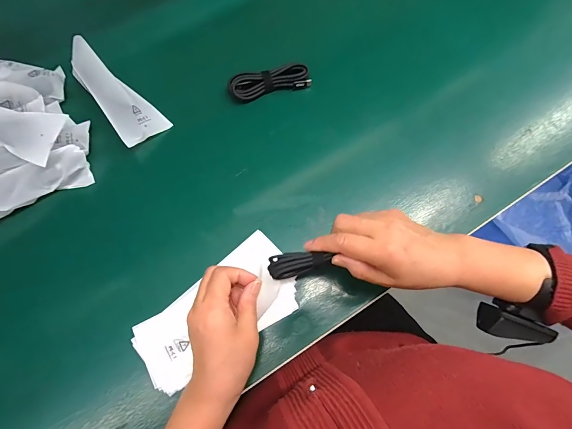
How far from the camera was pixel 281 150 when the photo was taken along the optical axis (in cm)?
42.6

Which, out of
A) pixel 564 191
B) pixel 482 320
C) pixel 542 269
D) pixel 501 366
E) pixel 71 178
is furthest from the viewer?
pixel 564 191

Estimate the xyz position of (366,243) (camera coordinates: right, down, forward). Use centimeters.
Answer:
(7.3, 2.7, 29.6)

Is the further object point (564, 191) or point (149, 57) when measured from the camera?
point (564, 191)

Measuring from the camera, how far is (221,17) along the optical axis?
24.69 inches

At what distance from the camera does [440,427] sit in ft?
0.621

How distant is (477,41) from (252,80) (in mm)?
481

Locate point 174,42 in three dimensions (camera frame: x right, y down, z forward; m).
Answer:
(-0.211, -0.325, 0.619)

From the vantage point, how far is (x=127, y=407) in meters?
0.330

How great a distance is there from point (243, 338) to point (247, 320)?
18 millimetres

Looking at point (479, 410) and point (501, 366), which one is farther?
point (501, 366)

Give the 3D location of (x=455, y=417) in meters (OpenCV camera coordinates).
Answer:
(0.100, 0.120, 0.190)

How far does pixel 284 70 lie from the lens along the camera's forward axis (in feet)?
1.453

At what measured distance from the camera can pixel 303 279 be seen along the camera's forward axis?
0.372 metres

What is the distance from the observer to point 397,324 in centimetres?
48.0

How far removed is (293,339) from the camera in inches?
13.91

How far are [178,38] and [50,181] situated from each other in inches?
15.16

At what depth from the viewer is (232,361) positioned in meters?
0.276

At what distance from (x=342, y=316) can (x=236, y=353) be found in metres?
0.134

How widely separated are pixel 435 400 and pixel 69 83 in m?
0.556

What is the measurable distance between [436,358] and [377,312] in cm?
26.6

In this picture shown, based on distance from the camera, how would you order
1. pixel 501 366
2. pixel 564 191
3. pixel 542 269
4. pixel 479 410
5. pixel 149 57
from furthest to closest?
pixel 564 191
pixel 149 57
pixel 542 269
pixel 501 366
pixel 479 410
